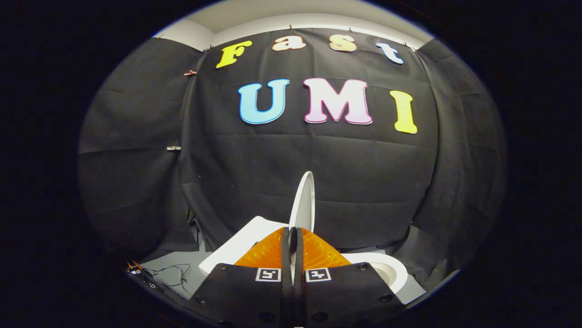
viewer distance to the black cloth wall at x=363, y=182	27.8 inches
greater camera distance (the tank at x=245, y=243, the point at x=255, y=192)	the point at x=255, y=192
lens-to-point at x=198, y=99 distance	31.3 inches
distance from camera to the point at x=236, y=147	30.5 inches
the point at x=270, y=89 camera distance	28.0 inches
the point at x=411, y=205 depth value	28.1 inches
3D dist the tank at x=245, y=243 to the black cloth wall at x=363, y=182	24.7 inches
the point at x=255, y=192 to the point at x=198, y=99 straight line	34.5 inches
